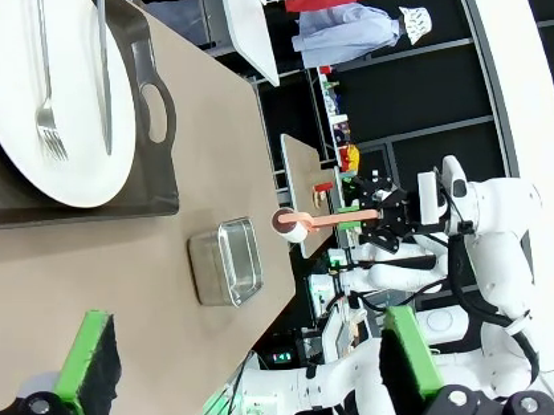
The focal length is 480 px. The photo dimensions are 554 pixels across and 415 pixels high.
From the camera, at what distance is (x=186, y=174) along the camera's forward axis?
73.2 centimetres

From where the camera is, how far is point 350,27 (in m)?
2.94

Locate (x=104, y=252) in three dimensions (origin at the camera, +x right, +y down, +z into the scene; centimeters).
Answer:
(-18.0, 4.8, 48.0)

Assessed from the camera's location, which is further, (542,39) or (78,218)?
(542,39)

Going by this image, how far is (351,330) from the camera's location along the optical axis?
2.94 metres

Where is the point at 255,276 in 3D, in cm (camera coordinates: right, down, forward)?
(-3.7, 12.0, 83.1)

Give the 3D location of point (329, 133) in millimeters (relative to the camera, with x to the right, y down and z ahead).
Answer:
(560, -783, 5052)

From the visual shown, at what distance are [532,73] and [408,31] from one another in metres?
1.77

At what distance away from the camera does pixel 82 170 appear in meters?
0.44

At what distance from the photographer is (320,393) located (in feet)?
3.64

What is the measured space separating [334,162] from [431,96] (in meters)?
1.24

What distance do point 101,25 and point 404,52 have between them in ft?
15.33

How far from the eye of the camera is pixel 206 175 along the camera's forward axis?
0.82 meters

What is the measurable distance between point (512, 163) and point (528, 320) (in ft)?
12.64

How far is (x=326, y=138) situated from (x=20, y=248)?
482.9 centimetres

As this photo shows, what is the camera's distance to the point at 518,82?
3987mm

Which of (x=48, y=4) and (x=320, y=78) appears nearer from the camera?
(x=48, y=4)

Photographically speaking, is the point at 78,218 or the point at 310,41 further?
the point at 310,41

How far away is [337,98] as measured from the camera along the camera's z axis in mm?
4968

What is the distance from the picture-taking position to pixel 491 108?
445.9 centimetres

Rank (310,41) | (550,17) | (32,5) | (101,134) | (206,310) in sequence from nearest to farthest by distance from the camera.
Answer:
(32,5), (101,134), (206,310), (310,41), (550,17)

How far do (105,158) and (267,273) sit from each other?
638 millimetres

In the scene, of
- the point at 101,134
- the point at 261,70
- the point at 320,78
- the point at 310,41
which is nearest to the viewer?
the point at 101,134
